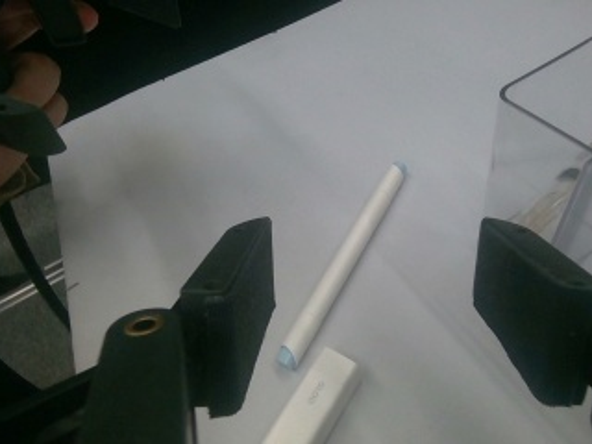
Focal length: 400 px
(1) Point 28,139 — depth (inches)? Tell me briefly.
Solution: Depth: 6.2 inches.
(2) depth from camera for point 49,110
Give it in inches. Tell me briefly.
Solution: Point 49,110 sits about 9.6 inches away.
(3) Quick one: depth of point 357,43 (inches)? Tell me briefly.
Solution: 15.2 inches or so.
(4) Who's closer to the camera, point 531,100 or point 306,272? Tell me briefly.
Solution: Point 531,100 is closer.
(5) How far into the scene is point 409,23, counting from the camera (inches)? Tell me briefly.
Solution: I'd say 15.3 inches.
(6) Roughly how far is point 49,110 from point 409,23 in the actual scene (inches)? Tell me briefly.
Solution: ~12.6 inches
